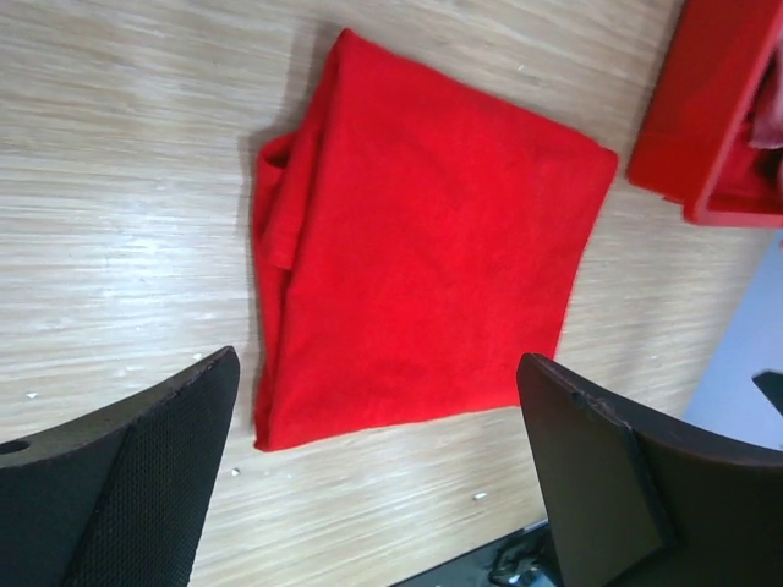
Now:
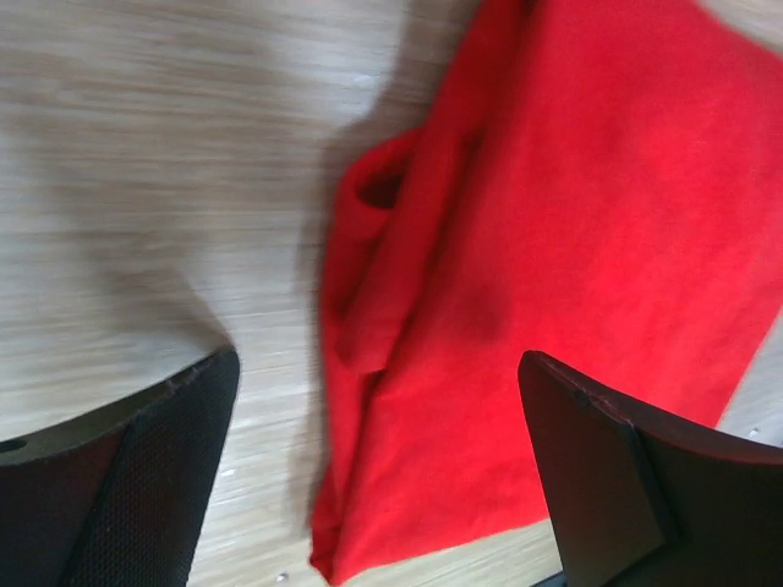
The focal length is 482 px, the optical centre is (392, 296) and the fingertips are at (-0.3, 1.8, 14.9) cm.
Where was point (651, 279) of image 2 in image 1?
[457, 227]
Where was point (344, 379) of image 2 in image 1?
[267, 279]
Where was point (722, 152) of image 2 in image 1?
[474, 148]
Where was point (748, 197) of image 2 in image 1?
[504, 178]
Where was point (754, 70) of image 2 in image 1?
[478, 104]
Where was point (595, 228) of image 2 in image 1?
[404, 188]
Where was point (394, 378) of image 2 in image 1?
[298, 277]
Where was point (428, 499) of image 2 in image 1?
[332, 381]
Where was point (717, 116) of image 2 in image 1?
[464, 127]
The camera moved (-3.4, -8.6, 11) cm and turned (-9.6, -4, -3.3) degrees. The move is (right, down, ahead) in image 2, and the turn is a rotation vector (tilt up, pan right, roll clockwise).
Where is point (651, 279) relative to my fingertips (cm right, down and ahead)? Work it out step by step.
Match in image 1: (457, 227)
Lens distortion: small
Corrected for the turn = (457, 227) rotated by (9.6, 4, 3.3) degrees = (501, 145)
Disparity in x = 501 - 651 = -150 px
Pixels from centre = 501 - 392 = 109 px
Depth = (focal length * move right - pixels from centre * move ahead) / disparity = (482 * (-3.4) - 109 * 11) / (-150) = (-1638.8 - 1199) / (-150) = -2837.8 / (-150) = 18.9 cm
Right of the camera = (x - centre x) * depth / focal length = (651 - 392) * 18.9 / 482 = 10.2 cm
Down from the camera = (y - centre y) * depth / focal length = (279 - 296) * 18.9 / 482 = -0.7 cm
From the fingertips = (right, down, depth) - fingertips = (10.2, -0.7, 18.9) - (-0.3, 1.8, 14.9) = (10.5, -2.5, 4.0) cm
If I closed now, would that point be between the fingertips? no
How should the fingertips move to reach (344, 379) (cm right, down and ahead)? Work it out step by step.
Match in image 1: (267, 279)
Lens distortion: small
Corrected for the turn = (267, 279) rotated by (9.6, 4, 3.3) degrees = (304, 191)
Disparity in y = 191 - 379 = -188 px
Pixels from centre = 191 - 296 = -105 px
Depth = (focal length * move down - pixels from centre * move ahead) / disparity = (482 * (-8.6) - (-105) * 11) / (-188) = (-4145.2 - (-1155)) / (-188) = -2990.2 / (-188) = 15.9 cm
Right of the camera = (x - centre x) * depth / focal length = (344 - 392) * 15.9 / 482 = -1.6 cm
Down from the camera = (y - centre y) * depth / focal length = (379 - 296) * 15.9 / 482 = 2.7 cm
From the fingertips = (right, down, depth) - fingertips = (-1.6, 2.7, 15.9) - (-0.3, 1.8, 14.9) = (-1.3, 0.9, 1.0) cm
If I closed now, would that point be between the fingertips? maybe
